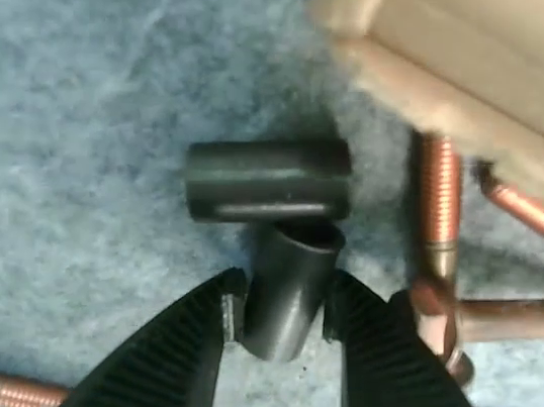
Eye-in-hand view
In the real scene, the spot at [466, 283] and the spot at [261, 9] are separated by 9 centimetres, point to point.
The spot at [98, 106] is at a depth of 10 centimetres.
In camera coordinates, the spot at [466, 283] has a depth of 12 centimetres.
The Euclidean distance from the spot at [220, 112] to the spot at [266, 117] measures 1 centimetre.
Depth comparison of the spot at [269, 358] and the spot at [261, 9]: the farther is the spot at [269, 358].
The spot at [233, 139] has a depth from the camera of 10 centimetres.
